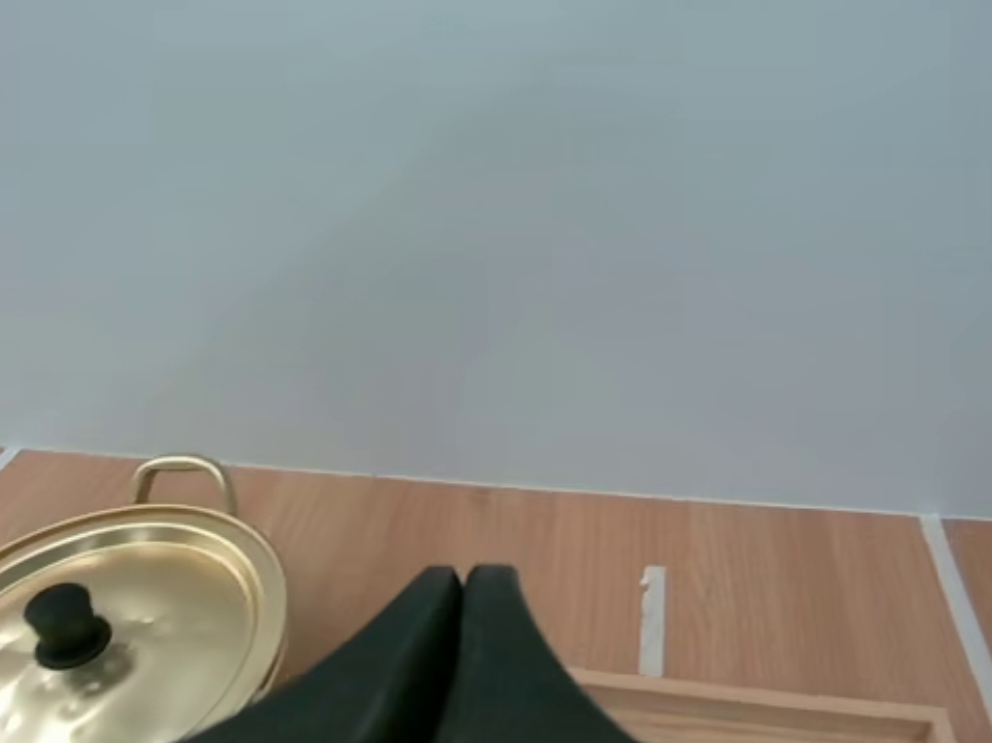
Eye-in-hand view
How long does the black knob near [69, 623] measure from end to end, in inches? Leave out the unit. 1.3
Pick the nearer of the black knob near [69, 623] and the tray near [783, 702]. black knob
